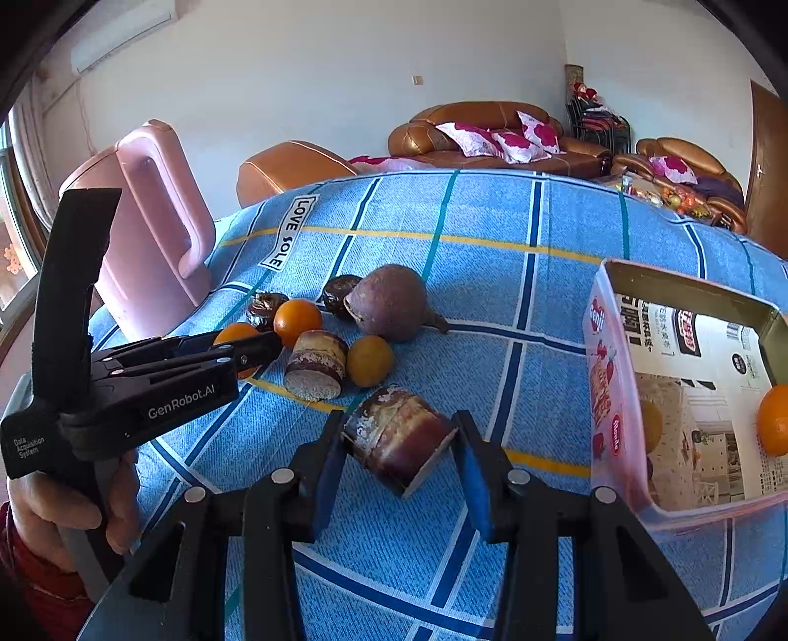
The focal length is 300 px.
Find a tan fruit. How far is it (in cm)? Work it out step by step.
Position in the image: (370, 357)
Endpoints: (370, 336), (370, 386)
Size in pixels = 386 - 336 = 50 px
Physical size ≈ 2.8 cm
Distance from the camera = focal length · physical size / size in pixels = 300 · 2.8 / 50 = 16.8 cm
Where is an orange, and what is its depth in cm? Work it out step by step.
Position in the image: (296, 317)
Endpoints: (276, 333), (316, 306)
Size in pixels = √((316 - 276)² + (333 - 306)²) = 48 px
Physical size ≈ 3.2 cm
Distance from the camera = focal length · physical size / size in pixels = 300 · 3.2 / 48 = 20.0 cm
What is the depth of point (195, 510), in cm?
5.4
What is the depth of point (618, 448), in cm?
8.9
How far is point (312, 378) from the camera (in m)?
0.156
